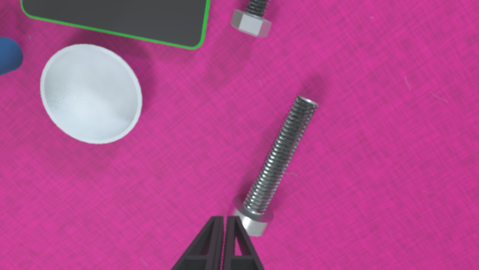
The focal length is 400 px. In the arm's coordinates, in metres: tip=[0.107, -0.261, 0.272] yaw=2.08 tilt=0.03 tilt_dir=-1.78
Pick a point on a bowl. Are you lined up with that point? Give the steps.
Bowl: at (90, 94)
Spot straight below the gripper: (247, 77)
Offset right in the picture ~ -0.129 m
Offset up in the picture ~ -0.011 m
Picture right, in the arm's axes = (cos(yaw), sin(yaw)) = (cos(2.08), sin(2.08)) = (-0.487, 0.873)
Picture up, in the arm's axes = (-sin(yaw), cos(yaw)) = (-0.873, -0.487)
Move = offset right * picture right + offset up * picture up = -0.129 * (-0.487, 0.873) + (-0.011) * (-0.873, -0.487) = (0.072, -0.107) m
Goal = tip + move = (0.107, -0.261) + (0.072, -0.107) = (0.179, -0.368) m
Length of the move = sqrt(0.072**2 + (-0.107)**2) = 0.129 m
Lined up (within 0.02 m)? 0.129 >= 0.02, so no
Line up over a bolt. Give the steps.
Bolt: at (274, 168)
Spot straight below the gripper: (247, 77)
Offset right in the picture ~ 0.021 m
Offset up in the picture ~ -0.068 m
Picture right, in the arm's axes = (cos(yaw), sin(yaw)) = (cos(2.08), sin(2.08)) = (-0.487, 0.873)
Picture up, in the arm's axes = (-sin(yaw), cos(yaw)) = (-0.873, -0.487)
Move = offset right * picture right + offset up * picture up = 0.021 * (-0.487, 0.873) + (-0.068) * (-0.873, -0.487) = (0.049, 0.051) m
Goal = tip + move = (0.107, -0.261) + (0.049, 0.051) = (0.156, -0.210) m
Length of the move = sqrt(0.049**2 + 0.051**2) = 0.071 m
Already lined up (within 0.02 m)? 0.071 >= 0.02, so no
